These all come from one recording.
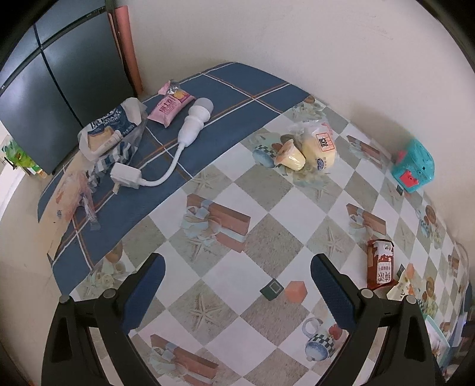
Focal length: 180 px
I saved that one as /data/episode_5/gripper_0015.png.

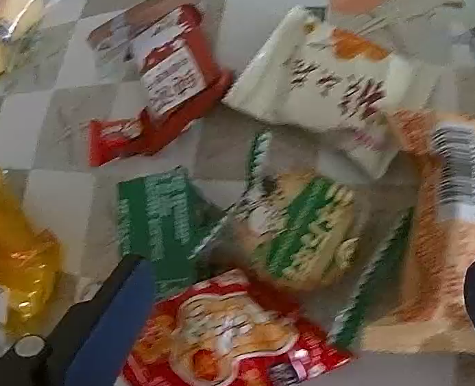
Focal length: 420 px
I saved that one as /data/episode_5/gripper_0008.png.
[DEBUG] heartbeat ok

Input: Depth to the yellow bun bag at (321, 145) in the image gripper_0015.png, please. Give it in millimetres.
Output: The distance from the camera to the yellow bun bag at (321, 145) in the image gripper_0015.png comes out to 240 millimeters.
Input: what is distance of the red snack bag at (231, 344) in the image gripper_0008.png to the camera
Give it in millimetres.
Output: The distance between the lens and the red snack bag at (231, 344) in the image gripper_0008.png is 141 millimeters.
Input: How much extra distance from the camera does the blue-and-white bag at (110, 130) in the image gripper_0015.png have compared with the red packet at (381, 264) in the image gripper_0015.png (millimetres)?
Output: From the camera, the blue-and-white bag at (110, 130) in the image gripper_0015.png is more distant than the red packet at (381, 264) in the image gripper_0015.png by 76 millimeters.
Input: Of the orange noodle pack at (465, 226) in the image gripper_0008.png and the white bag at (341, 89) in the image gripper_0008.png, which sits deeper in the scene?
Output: Of the orange noodle pack at (465, 226) in the image gripper_0008.png and the white bag at (341, 89) in the image gripper_0008.png, the one farther from the camera is the white bag.
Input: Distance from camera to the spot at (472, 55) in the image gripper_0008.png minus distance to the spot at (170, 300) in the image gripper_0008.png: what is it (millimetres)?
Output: From the camera, the spot at (472, 55) in the image gripper_0008.png is more distant than the spot at (170, 300) in the image gripper_0008.png by 25 millimeters.
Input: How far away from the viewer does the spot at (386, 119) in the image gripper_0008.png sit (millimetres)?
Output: The distance from the camera to the spot at (386, 119) in the image gripper_0008.png comes out to 159 millimeters.
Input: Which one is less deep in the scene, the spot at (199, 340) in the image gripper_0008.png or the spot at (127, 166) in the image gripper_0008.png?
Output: In the depth comparison of the spot at (199, 340) in the image gripper_0008.png and the spot at (127, 166) in the image gripper_0008.png, the closer one is the spot at (199, 340) in the image gripper_0008.png.
